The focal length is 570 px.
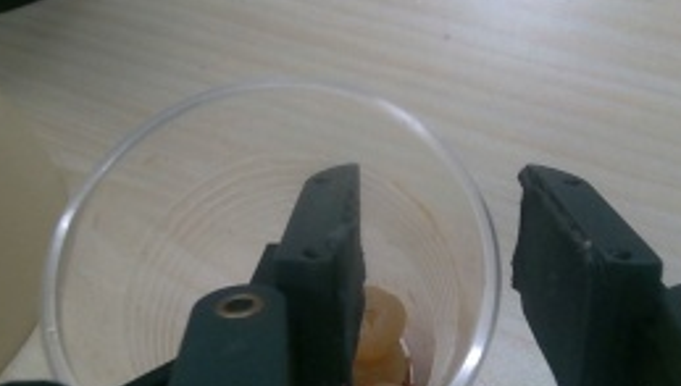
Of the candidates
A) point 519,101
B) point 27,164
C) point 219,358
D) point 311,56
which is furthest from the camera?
point 311,56

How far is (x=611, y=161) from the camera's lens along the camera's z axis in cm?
19.6

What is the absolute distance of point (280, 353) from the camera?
62 millimetres

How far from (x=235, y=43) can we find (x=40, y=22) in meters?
0.090

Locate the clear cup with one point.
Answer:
[159, 200]

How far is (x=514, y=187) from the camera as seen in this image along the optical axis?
0.195 m

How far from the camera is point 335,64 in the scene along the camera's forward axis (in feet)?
0.752

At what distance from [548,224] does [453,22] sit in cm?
16.7

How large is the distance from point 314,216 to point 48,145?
0.579 feet

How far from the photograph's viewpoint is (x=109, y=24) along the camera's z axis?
9.95 inches

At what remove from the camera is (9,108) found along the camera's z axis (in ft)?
0.628

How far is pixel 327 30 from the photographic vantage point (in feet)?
0.784

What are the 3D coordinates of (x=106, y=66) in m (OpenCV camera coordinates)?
(-0.096, -0.052, 0.241)

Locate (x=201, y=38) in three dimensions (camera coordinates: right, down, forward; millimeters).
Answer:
(-58, -66, 244)

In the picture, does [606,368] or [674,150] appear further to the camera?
[674,150]

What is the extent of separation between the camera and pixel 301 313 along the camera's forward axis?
0.248ft

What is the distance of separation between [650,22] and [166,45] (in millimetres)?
202

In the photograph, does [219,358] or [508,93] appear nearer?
[219,358]
